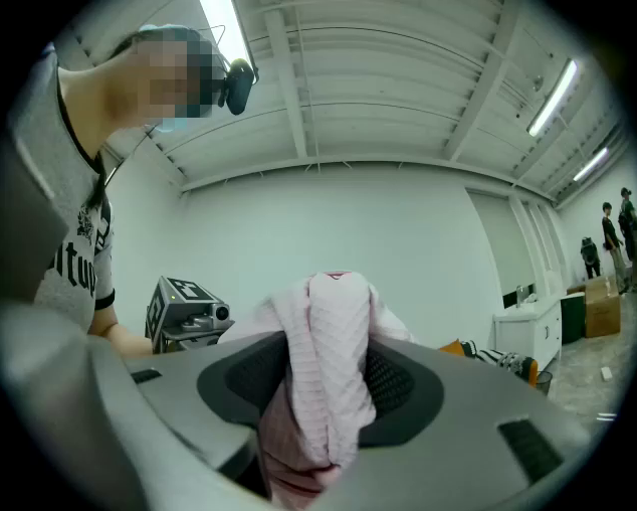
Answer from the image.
What distance is there between point (x=310, y=213) and point (x=278, y=267), in meters? Answer in JSON.

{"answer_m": 0.6}

What distance is there between point (x=376, y=242) and point (x=206, y=273), in meters? Answer in JSON.

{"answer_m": 1.8}

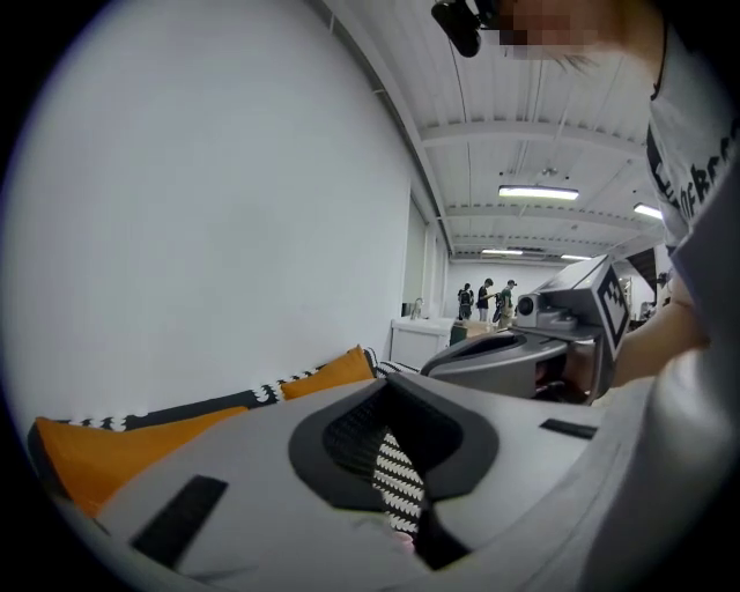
What distance is there between point (x=464, y=187) and point (x=493, y=178), in meters? Answer in JSON.

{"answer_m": 0.5}

What distance is there between point (x=497, y=193) and point (x=457, y=229), in meters? Answer in JSON.

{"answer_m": 1.5}

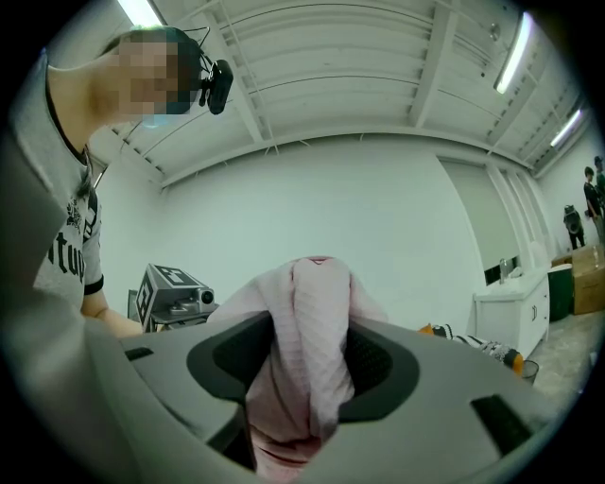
What distance is there between point (x=260, y=122) and point (x=268, y=164), in meters? Answer in JSON.

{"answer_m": 0.5}

What distance is there between point (x=211, y=154) and point (x=198, y=243), in meters? Answer in JSON.

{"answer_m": 1.3}

